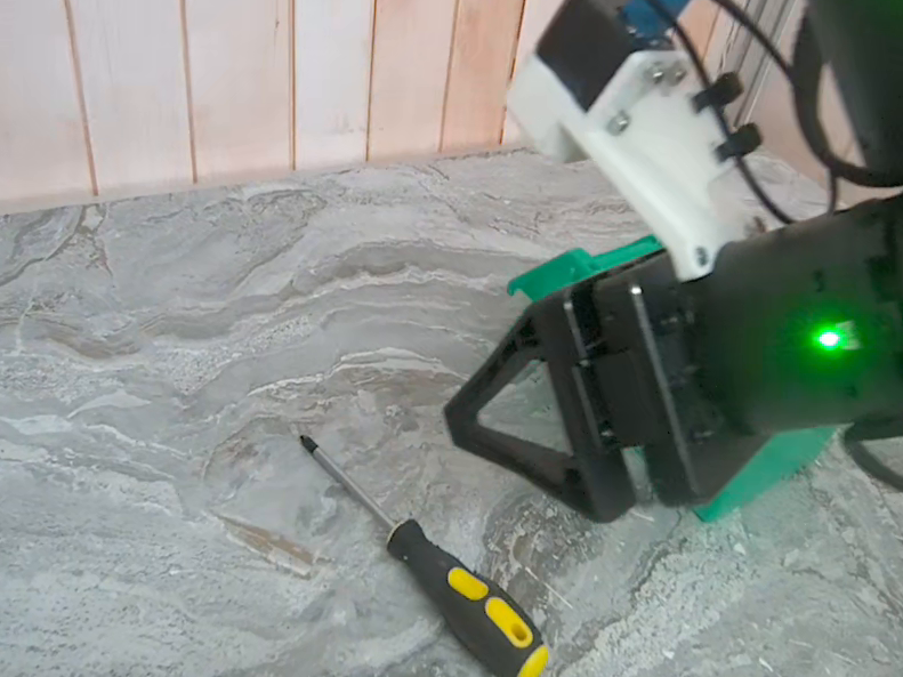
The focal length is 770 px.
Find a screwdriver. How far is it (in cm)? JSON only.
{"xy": [492, 625], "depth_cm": 30.4}
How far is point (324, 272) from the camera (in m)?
0.477
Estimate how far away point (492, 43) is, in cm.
62.1
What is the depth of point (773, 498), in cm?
41.3
